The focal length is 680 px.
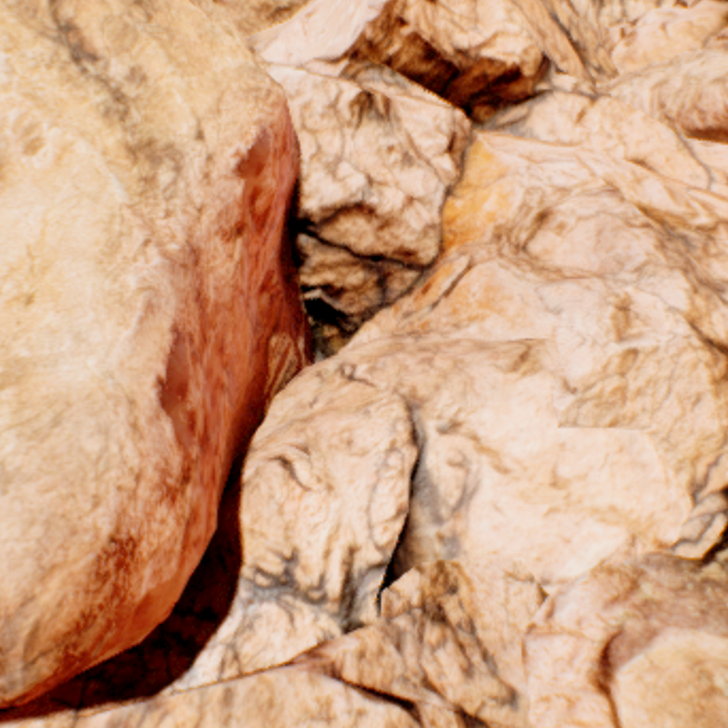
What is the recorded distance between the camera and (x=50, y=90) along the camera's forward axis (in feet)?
23.1

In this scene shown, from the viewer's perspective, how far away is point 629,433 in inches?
384

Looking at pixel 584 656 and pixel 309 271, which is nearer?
pixel 584 656

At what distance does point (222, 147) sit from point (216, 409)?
2.92 m

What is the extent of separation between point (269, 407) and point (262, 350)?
1080 mm

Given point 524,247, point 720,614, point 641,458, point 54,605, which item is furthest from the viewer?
point 524,247

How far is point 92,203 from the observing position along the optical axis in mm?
6522

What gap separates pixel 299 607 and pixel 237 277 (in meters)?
4.40

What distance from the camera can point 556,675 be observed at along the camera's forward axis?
27.9 ft

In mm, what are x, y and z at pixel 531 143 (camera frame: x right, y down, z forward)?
(3541, -4673, 13939)

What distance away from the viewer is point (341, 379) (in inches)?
439

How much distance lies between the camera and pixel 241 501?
374 inches

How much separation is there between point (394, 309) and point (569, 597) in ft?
21.5

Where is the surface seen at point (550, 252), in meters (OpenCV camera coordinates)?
(3.33, -2.02, 11.88)

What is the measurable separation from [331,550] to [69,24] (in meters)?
7.11

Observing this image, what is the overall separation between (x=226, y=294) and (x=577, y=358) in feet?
17.0

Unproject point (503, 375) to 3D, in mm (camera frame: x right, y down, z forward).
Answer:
(2115, 142, 10188)

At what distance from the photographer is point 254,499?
30.8 feet

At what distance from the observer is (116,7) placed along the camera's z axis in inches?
316

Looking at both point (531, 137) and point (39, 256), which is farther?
point (531, 137)

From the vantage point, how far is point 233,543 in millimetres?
9652

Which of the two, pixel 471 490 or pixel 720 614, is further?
pixel 471 490

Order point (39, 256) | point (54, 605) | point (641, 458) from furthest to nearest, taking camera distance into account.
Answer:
point (641, 458), point (39, 256), point (54, 605)
